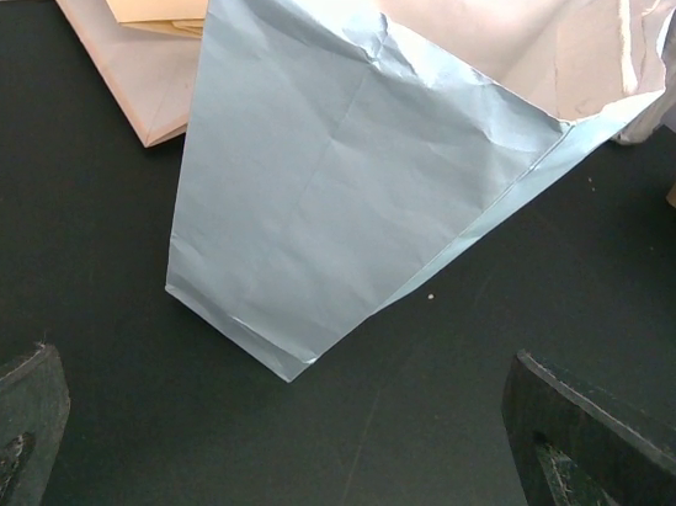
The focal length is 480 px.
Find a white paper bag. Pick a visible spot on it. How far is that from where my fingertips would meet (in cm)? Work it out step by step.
Where the fingertips would meet: at (287, 381), depth ≈ 9.6 cm
White paper bag: at (357, 149), depth ≈ 16.6 cm
Forward = object depth − fingertip depth = 16.6 − 9.6 = 7.0 cm
Right of the fingertips ≈ 2.5 cm
Down from the fingertips ≈ -5.5 cm
Total distance = √(forward² + right² + down²) = √(7.0² + 2.5² + (-5.5)²) = 9.2 cm
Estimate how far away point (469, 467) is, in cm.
32.7
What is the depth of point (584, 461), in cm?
7.1
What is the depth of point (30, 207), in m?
0.377
